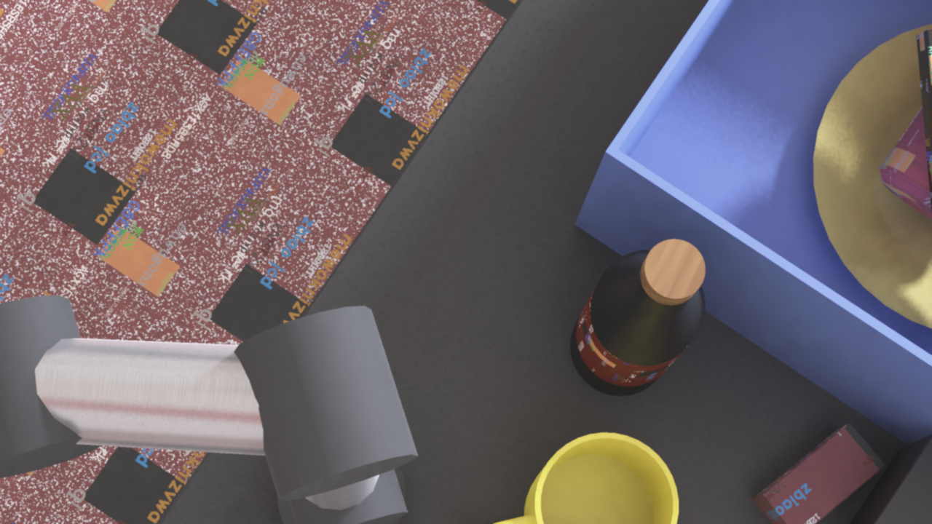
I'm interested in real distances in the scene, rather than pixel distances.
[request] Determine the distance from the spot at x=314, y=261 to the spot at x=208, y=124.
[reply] 0.2 m
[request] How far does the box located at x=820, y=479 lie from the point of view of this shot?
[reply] 1.2 m
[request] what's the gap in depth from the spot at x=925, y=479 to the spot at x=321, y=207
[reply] 1.1 m
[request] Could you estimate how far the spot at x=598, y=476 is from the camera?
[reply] 1.2 m
